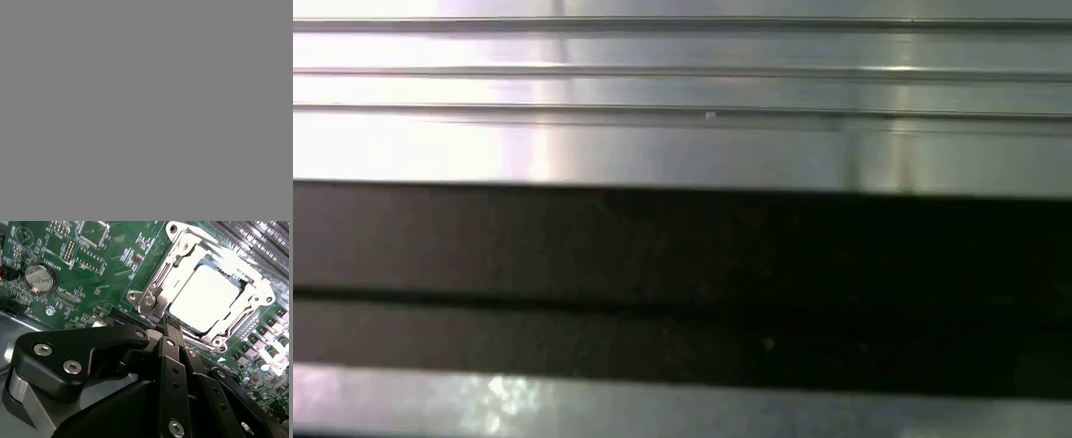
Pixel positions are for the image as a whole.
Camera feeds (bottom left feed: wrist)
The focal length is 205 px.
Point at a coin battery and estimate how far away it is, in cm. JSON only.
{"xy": [38, 276], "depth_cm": 14.9}
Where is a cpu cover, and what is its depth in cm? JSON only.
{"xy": [251, 303], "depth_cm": 15.9}
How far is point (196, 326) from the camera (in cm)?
16.9
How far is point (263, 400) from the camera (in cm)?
22.3
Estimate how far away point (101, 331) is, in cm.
10.2
